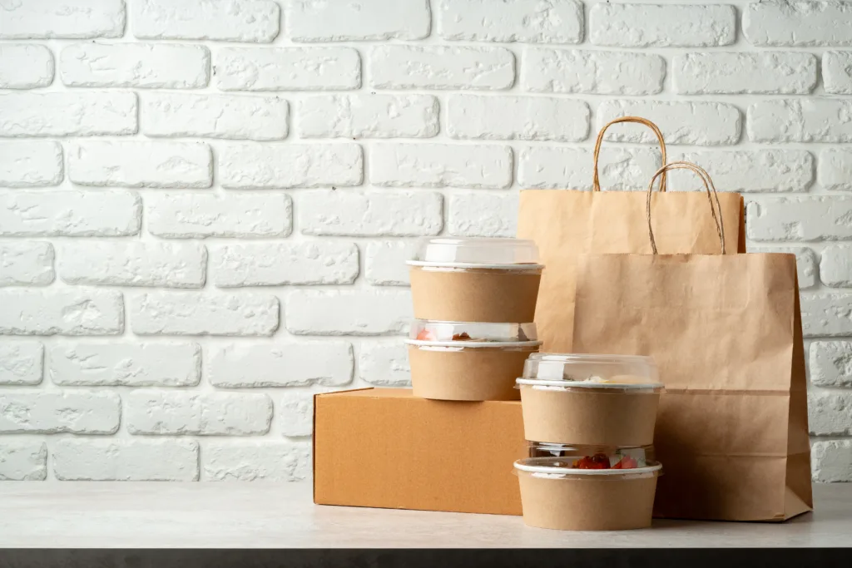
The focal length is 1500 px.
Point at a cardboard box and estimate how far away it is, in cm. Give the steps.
Pixel: (416, 451)
Opposite edges: (314, 445), (523, 456)
Size in pixels = √((523 − 314)² + (456 − 445)²) = 209 px
Actual size ≈ 21.7 cm
Depth = focal length × actual size / size in pixels = 1500 × 21.7 / 209 = 155.7 cm
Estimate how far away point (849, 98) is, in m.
1.979
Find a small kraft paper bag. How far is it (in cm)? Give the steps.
Pixel: (710, 368)
Opposite edges: (648, 187), (774, 520)
Size in pixels = √((774 − 648)² + (520 − 187)²) = 356 px
Actual size ≈ 35.4 cm
Depth = focal length × actual size / size in pixels = 1500 × 35.4 / 356 = 149.2 cm
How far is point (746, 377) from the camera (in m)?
1.479
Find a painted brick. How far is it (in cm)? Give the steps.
Pixel: (126, 363)
Opposite edges: (47, 363), (200, 365)
Size in pixels = √((200 − 47)² + (365 − 363)²) = 153 px
Actual size ≈ 20.5 cm
Depth = focal length × actual size / size in pixels = 1500 × 20.5 / 153 = 201.0 cm
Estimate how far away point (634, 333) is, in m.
1.512
